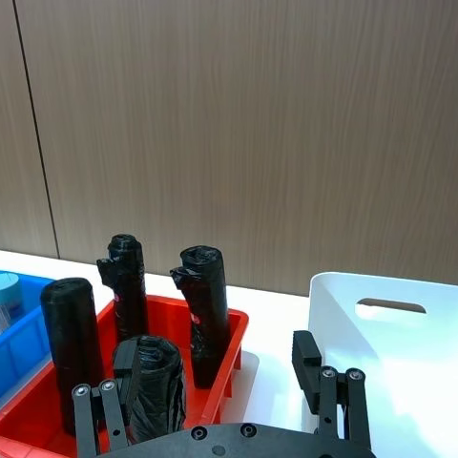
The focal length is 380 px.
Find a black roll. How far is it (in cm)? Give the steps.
Location: (68, 301)
Endpoints: (52, 358), (100, 351)
Apparent size = √((100 - 52)² + (358 - 351)²) = 49 px
True size ≈ 4.3 cm
Depth = focal length × true size / apparent size = 380 × 4.3 / 49 = 33.3 cm
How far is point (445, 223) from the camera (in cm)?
52.3
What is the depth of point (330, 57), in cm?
49.4
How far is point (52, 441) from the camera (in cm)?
36.6
